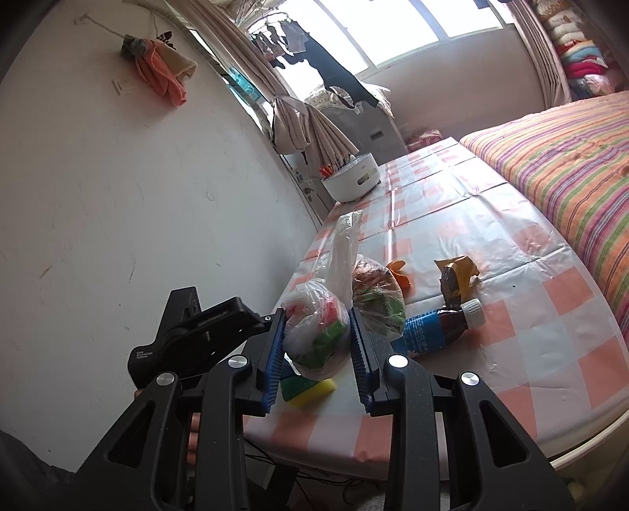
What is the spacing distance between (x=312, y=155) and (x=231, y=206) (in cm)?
67.6

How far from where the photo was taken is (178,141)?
613mm

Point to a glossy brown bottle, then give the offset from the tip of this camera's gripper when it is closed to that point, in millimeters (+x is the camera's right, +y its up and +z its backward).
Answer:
[436, 326], offset (117, -31, -79)

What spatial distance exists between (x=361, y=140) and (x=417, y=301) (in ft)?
4.598

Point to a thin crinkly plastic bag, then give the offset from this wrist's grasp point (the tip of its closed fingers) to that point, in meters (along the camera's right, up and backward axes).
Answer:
(318, 330), offset (0.000, 0.007, 0.035)

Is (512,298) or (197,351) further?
(512,298)

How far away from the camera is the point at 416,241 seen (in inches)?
16.65

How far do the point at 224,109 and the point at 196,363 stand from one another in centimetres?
105.2

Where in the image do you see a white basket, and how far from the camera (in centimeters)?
[349, 179], 77.7 centimeters

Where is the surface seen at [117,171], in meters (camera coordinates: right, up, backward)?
(-0.489, 0.212, -0.417)

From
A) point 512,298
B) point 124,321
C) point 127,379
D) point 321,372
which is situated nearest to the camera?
point 321,372

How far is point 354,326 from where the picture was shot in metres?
0.096

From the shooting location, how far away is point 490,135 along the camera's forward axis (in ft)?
2.042

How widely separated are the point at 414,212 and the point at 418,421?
0.528 metres

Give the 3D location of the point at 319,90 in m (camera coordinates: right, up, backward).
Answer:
(0.021, 1.110, -1.336)

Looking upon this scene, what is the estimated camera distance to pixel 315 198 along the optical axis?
1287 mm

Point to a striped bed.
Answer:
[569, 165]

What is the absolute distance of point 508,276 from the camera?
23.0cm

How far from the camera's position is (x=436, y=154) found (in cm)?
77.7

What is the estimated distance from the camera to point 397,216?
0.554 m

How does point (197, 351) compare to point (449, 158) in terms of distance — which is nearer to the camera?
point (197, 351)
